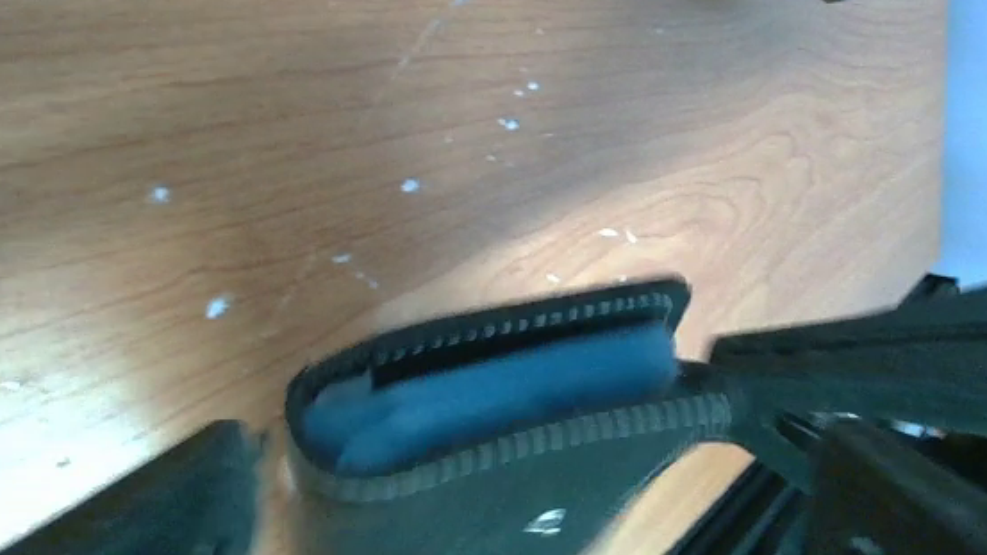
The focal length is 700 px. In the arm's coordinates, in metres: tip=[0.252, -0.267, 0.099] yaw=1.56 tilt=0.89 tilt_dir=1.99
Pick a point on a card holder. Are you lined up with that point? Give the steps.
Card holder: pixel (489, 384)
Going straight down, the gripper lands at: (426, 419)
Offset right in the image ≈ 0.012 m
Offset up in the image ≈ 0.004 m
Image right, in the arm's axes = (cos(yaw), sin(yaw)) = (cos(1.56), sin(1.56)) = (0.011, 1.000)
Image up, in the arm's axes = (-sin(yaw), cos(yaw)) = (-1.000, 0.011)
Move = offset right * image right + offset up * image up = 0.012 * (0.011, 1.000) + 0.004 * (-1.000, 0.011) = (-0.004, 0.012) m
New position = tip + move = (0.252, -0.267) + (-0.004, 0.012) = (0.248, -0.255) m
Distance to move = sqrt((-0.004)^2 + 0.012^2) = 0.013 m
Lined up (within 0.02 m)? 0.013 < 0.02, so yes
